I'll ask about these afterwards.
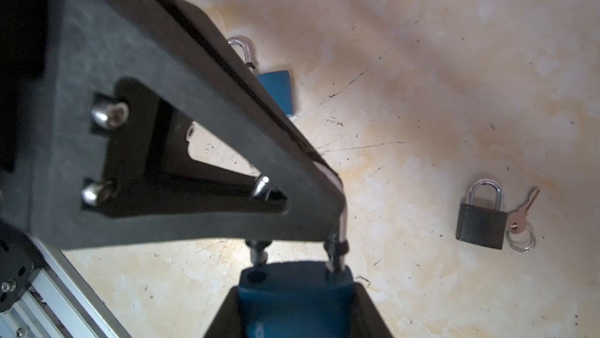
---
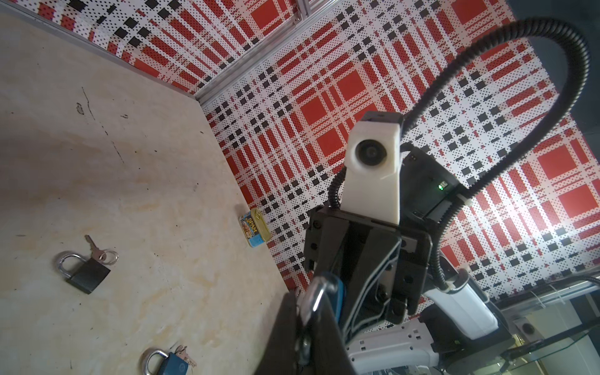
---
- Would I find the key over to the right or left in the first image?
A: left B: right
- B
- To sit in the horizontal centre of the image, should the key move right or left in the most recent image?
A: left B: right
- B
